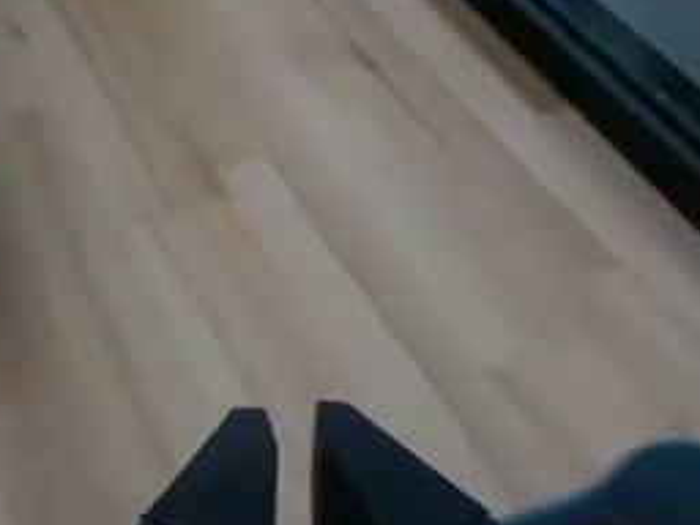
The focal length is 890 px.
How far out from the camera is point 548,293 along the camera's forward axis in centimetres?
34.1

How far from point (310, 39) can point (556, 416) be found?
8.09 inches

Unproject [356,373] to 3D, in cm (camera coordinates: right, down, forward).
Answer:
(0.1, 3.8, 30.9)

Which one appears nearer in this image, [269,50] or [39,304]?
[39,304]

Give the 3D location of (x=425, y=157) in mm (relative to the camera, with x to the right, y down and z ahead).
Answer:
(29, -43, 377)

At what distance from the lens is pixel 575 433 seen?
307 millimetres

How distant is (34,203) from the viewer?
336 mm

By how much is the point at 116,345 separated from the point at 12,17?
0.193 meters

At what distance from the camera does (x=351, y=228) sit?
0.349 metres

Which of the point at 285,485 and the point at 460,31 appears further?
the point at 460,31

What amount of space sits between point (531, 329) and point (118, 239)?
0.154m

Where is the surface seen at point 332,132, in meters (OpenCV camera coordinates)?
(-0.009, -0.054, 0.380)

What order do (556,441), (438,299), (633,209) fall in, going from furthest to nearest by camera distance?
(633,209) → (438,299) → (556,441)

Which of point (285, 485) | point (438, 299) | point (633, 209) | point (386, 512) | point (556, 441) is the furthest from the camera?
point (633, 209)

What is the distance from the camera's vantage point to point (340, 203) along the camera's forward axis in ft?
1.169

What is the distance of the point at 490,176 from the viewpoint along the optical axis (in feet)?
1.230

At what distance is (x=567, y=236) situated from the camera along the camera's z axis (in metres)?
0.360

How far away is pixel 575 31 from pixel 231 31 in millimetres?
151

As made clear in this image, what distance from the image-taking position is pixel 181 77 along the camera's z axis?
1.279 feet

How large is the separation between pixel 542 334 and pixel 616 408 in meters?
0.034

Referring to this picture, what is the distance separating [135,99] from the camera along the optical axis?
37.8 centimetres

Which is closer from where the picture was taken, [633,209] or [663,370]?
[663,370]

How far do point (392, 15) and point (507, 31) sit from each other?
5.3 centimetres
